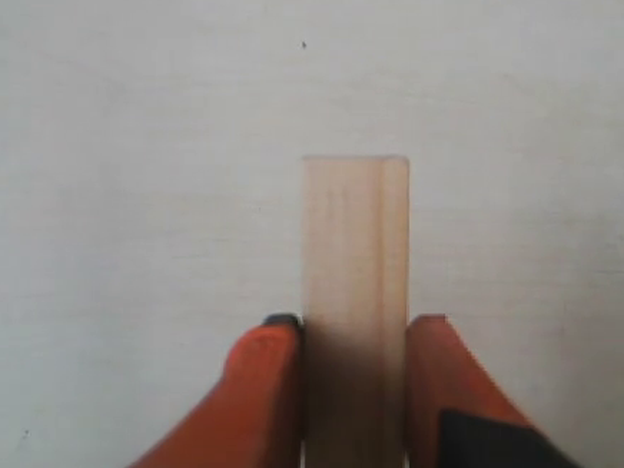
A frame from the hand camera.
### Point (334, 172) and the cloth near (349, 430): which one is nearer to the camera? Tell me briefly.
I don't see any cloth in this image.

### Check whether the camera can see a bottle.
No.

